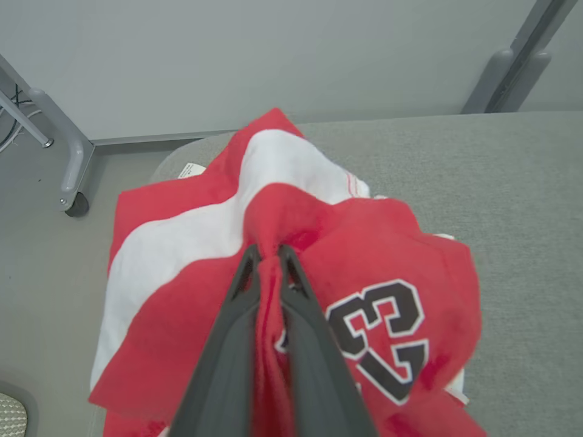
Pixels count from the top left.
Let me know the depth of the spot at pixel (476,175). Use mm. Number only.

312

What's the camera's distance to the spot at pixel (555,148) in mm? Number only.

332

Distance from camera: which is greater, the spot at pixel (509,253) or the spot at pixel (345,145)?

spot at pixel (345,145)

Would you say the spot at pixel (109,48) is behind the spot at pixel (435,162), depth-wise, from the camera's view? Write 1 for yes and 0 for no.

1

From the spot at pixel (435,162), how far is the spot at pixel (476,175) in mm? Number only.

41

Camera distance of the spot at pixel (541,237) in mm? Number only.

267

